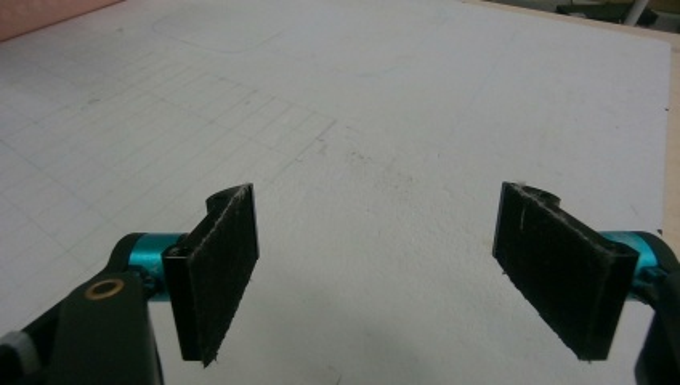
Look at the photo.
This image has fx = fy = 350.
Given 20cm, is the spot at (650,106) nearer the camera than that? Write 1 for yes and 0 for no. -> 0
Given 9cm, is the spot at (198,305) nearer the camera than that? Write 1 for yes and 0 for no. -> 1
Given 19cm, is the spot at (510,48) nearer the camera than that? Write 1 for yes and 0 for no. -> 0
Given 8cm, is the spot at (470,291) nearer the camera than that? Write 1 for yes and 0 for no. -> 0
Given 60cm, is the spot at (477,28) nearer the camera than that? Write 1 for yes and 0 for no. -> 1
